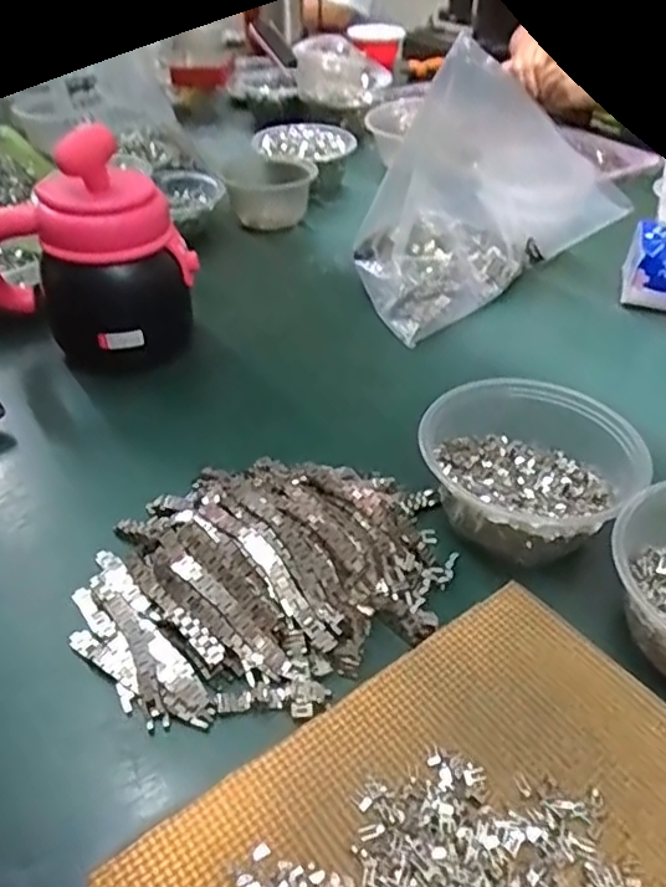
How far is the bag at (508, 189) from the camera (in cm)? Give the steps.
Endpoints: (370, 302), (557, 125)
Actual size ≈ 24.2 cm
Size in pixels = √((557 - 370)² + (302 - 125)²) = 257 px
Focal length ≈ 700 px
Depth = focal length · actual size / size in pixels = 700 · 24.2 / 257 = 65.9 cm
